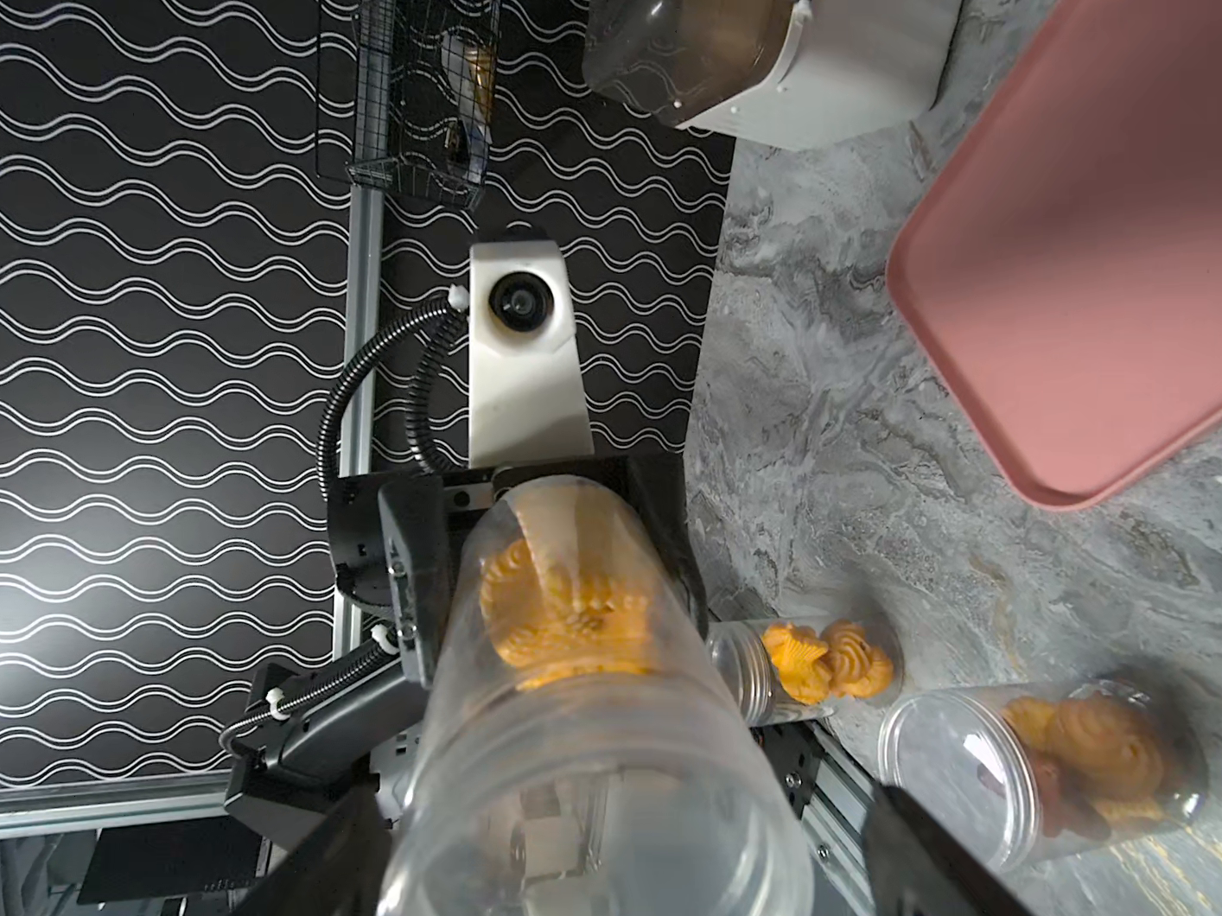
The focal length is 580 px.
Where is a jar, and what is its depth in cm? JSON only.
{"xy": [1043, 769], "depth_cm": 23.5}
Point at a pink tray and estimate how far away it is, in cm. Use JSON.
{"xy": [1210, 178], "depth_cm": 25.5}
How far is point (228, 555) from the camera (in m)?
0.639
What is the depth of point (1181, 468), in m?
0.262
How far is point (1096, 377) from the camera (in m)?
0.294
